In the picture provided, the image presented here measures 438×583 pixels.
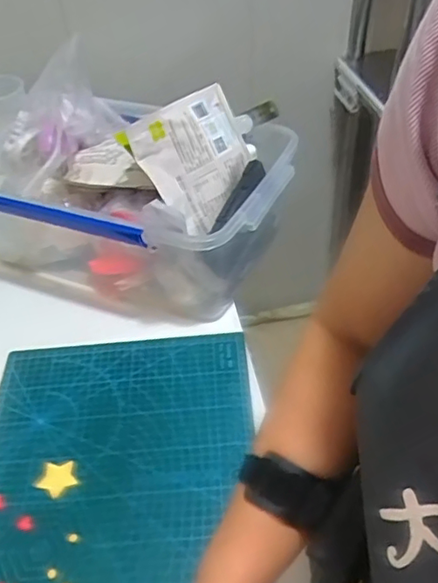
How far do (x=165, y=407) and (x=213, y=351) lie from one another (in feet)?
0.319

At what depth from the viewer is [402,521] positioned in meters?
0.251

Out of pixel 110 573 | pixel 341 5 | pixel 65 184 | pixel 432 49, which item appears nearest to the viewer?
pixel 432 49

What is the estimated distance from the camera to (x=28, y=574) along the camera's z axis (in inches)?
20.42

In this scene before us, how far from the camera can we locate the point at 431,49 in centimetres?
23.7

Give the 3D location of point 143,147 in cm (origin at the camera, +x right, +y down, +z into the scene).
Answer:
(-9.0, -17.0, 68.0)

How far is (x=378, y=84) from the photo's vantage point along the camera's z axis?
134.5 cm

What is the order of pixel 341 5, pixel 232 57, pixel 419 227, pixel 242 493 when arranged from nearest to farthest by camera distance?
1. pixel 419 227
2. pixel 242 493
3. pixel 232 57
4. pixel 341 5

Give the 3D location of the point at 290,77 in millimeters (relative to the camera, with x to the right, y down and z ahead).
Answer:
(178, -530, 1434)

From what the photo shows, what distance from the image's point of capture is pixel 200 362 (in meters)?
0.697

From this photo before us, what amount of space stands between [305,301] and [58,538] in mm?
1444

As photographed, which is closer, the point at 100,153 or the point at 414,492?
the point at 414,492

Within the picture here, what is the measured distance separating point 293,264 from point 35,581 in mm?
1423

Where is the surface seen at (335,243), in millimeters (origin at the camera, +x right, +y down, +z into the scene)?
(304, -125, 1491)

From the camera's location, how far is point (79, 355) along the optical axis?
28.52 inches

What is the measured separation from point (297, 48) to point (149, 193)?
2.749 feet

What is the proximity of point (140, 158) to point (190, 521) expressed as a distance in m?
0.412

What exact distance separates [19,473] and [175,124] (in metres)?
0.440

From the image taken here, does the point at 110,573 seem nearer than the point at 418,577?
No

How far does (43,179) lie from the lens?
770 mm

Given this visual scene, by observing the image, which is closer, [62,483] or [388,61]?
[62,483]

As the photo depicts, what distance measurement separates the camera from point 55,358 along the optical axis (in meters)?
0.724

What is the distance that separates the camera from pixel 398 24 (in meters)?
1.283
